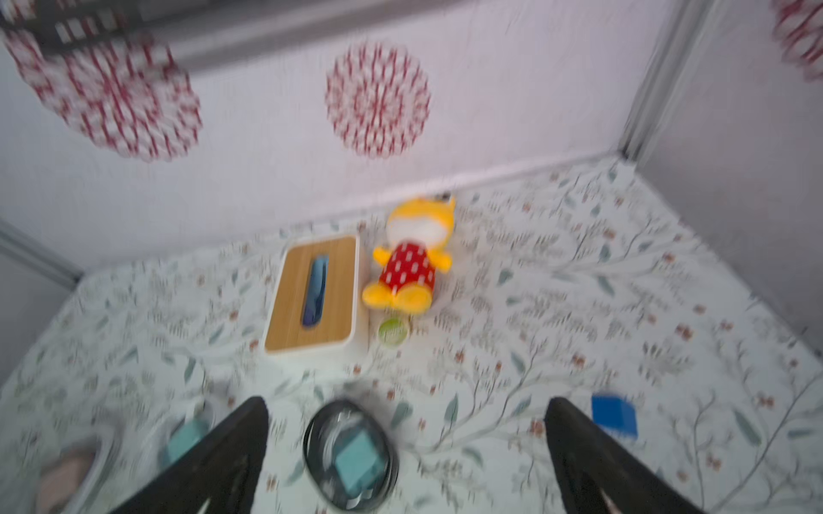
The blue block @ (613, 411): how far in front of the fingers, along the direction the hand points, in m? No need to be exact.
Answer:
Roughly 0.14 meters.
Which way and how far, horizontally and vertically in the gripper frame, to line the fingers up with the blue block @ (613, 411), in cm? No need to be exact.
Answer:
Right: 21 centimeters, down: 19 centimeters.
